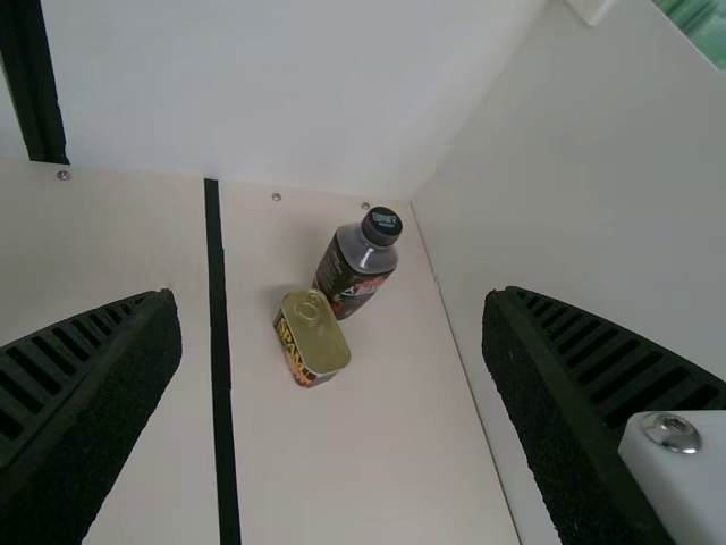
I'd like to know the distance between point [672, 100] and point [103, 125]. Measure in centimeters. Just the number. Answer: 57.1
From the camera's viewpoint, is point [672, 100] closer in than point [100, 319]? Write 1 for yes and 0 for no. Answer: 0
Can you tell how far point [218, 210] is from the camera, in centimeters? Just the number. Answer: 58.2
